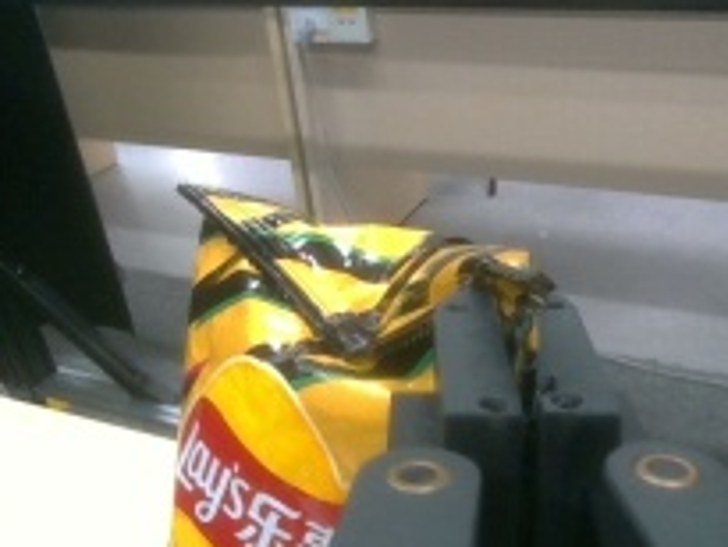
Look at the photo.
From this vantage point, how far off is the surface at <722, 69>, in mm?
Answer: Close to 1245 mm.
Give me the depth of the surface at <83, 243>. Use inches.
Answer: It's about 56.2 in away.
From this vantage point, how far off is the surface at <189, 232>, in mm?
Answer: 2186 mm.
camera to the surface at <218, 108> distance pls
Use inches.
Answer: It's 67.5 in away.
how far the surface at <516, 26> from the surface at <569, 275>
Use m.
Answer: Estimated: 0.677 m.
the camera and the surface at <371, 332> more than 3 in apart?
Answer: yes
